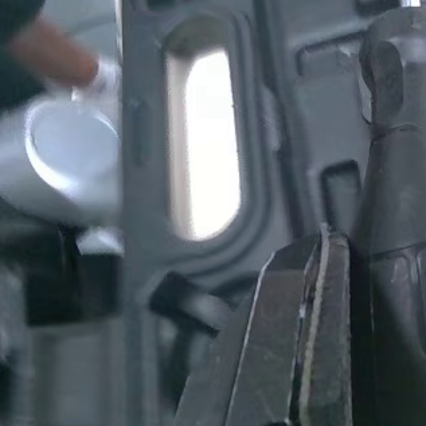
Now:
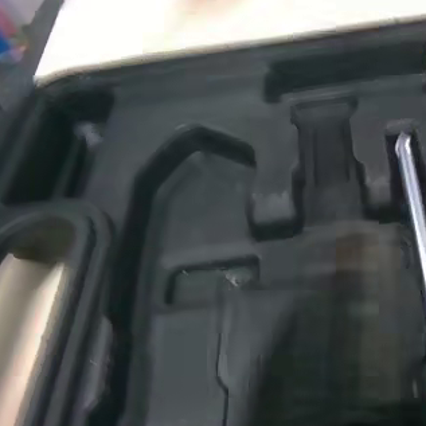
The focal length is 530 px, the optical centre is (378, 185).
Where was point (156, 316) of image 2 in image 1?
[295, 85]
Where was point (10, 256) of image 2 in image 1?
[168, 49]
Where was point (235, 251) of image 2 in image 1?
[348, 28]
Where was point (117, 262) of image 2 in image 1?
[258, 45]
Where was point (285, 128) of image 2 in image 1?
out of view
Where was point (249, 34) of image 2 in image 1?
out of view
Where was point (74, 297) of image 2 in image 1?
[237, 74]
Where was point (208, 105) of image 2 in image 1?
out of view
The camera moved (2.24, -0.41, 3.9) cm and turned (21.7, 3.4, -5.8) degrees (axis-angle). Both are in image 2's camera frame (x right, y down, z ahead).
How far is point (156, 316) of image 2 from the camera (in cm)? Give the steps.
Match in image 1: (295, 85)
Lens distortion: small
Corrected for the turn = (295, 85) rotated by (-21.7, -3.4, 5.8) degrees = (263, 278)
Shift in x = 263 - 156 = 107 px
Pixels from centre = 263 - 378 = -115 px
Depth = (focal length * move right - pixels from centre * move ahead) / shift = (530 * 2.24 - (-115) * 3.9) / 107 = (1187.2 - (-448.5)) / 107 = 1635.7 / 107 = 15.3 cm
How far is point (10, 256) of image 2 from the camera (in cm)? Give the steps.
Match in image 1: (168, 49)
Lens distortion: small
Corrected for the turn = (168, 49) rotated by (-21.7, -3.4, 5.8) degrees = (142, 230)
Shift in x = 142 - 10 = 132 px
Pixels from centre = 142 - 378 = -236 px
Depth = (focal length * move right - pixels from centre * move ahead) / shift = (530 * 2.24 - (-236) * 3.9) / 132 = (1187.2 - (-920.4)) / 132 = 2107.6 / 132 = 16.0 cm
